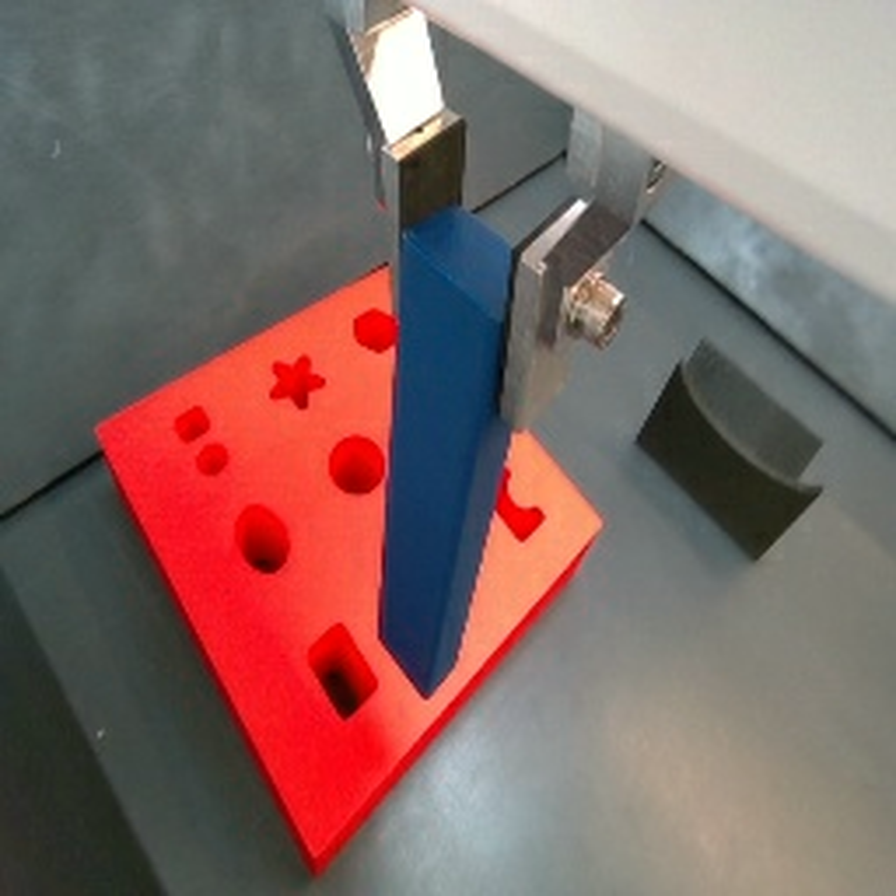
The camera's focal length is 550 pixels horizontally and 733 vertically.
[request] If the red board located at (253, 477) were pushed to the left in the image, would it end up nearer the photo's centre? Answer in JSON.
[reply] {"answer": "no"}
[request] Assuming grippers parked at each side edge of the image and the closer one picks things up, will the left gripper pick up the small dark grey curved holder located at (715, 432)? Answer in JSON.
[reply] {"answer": "no"}
